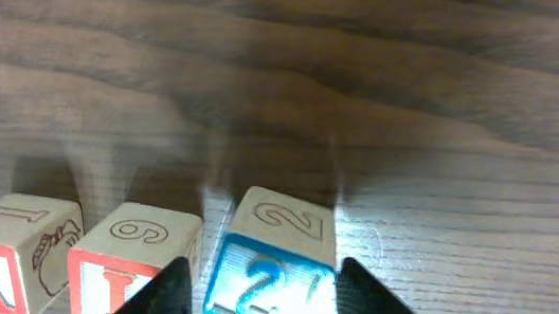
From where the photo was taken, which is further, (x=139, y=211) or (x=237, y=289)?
(x=139, y=211)

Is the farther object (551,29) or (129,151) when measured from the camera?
(129,151)

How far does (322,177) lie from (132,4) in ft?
0.254

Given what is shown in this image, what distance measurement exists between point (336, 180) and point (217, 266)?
4.6cm

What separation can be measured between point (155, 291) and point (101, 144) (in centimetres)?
6.3

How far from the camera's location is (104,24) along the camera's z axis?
10.1 cm

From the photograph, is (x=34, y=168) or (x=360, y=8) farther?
(x=34, y=168)

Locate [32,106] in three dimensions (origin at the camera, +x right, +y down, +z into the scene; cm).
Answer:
(-8.4, -1.7, 11.1)

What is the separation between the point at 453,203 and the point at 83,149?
4.84 inches

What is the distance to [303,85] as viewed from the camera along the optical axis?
102 millimetres

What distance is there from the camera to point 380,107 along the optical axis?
102mm

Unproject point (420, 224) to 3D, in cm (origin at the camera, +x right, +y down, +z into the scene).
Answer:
(4.5, 2.2, 11.2)

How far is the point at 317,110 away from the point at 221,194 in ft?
0.138

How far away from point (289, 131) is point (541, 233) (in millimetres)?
84

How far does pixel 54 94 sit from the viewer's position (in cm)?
10.9

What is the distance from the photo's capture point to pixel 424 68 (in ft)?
0.320

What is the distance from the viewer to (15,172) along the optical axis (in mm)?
120

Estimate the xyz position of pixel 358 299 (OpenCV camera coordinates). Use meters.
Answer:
(0.017, 0.031, 0.076)

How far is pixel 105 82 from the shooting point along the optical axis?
0.107 m

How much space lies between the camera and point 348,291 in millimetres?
76

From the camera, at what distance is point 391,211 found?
0.112 metres
